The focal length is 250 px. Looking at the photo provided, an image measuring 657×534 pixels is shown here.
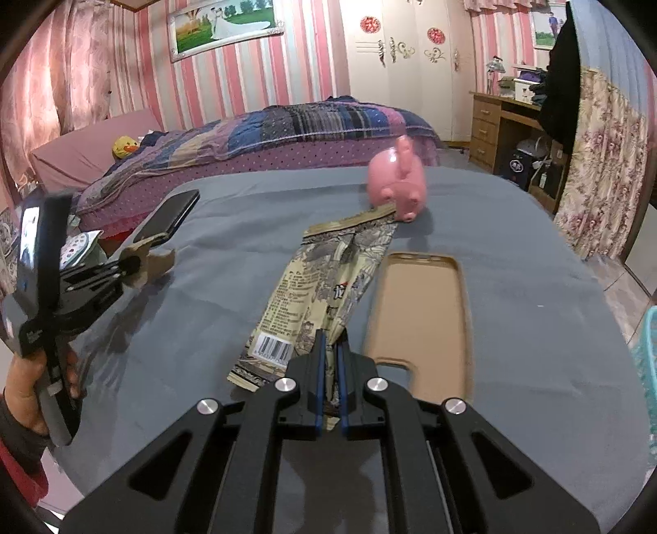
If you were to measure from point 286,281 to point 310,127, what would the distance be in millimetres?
1065

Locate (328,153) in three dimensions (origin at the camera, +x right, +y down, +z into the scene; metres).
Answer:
(-0.004, -0.526, 1.067)

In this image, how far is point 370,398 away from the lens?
0.07 meters

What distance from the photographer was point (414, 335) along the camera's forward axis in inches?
6.83

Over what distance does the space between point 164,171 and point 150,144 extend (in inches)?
54.52

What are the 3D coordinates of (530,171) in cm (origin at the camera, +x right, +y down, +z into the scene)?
(161.9, -78.7, 144.0)

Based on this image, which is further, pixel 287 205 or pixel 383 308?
pixel 287 205

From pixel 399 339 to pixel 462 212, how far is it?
0.22 m

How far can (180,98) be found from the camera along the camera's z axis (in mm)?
2088

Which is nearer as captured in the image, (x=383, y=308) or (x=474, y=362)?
(x=474, y=362)

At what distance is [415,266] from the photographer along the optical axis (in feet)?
0.74

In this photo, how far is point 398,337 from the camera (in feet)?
0.57

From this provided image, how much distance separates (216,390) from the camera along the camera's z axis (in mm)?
153

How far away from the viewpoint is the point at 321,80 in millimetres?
2363

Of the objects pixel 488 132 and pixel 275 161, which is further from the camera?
pixel 488 132

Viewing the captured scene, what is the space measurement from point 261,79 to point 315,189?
287.9 cm

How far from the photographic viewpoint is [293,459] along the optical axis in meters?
0.12

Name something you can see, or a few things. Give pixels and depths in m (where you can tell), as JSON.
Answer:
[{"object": "pink piggy bank", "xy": [396, 185], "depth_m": 0.261}, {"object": "teal basket", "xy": [646, 362]}, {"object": "printed snack wrapper", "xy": [324, 275]}]
